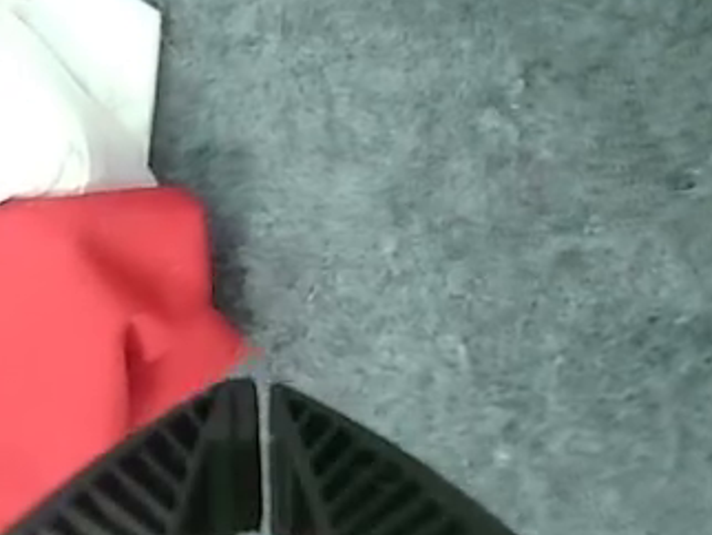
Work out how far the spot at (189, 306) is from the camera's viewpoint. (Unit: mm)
225 mm
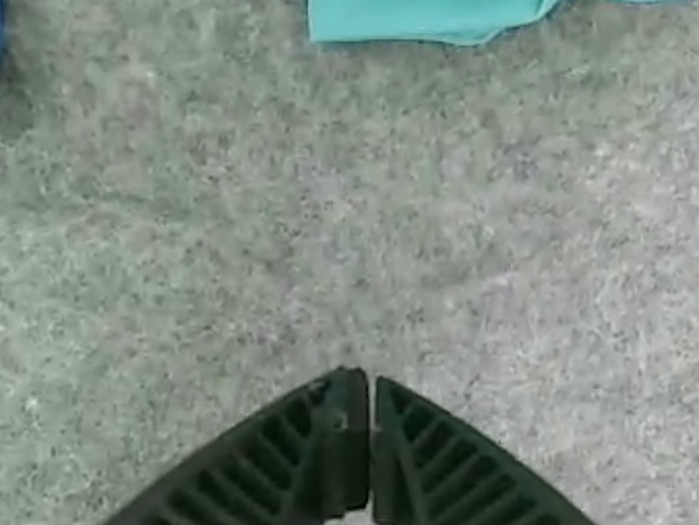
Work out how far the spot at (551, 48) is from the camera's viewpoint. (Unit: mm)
246 mm
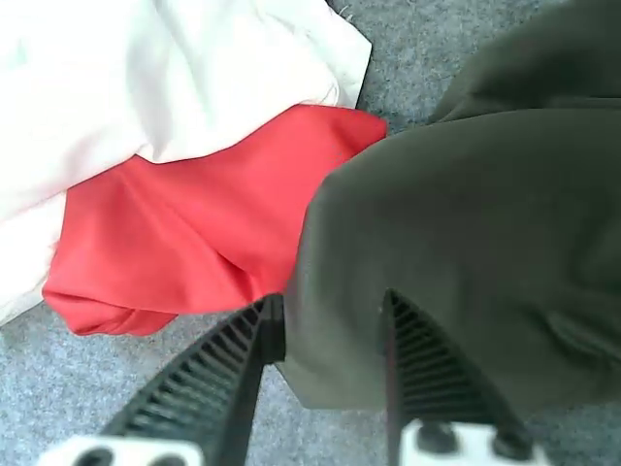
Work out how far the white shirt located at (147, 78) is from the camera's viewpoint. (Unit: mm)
192 mm
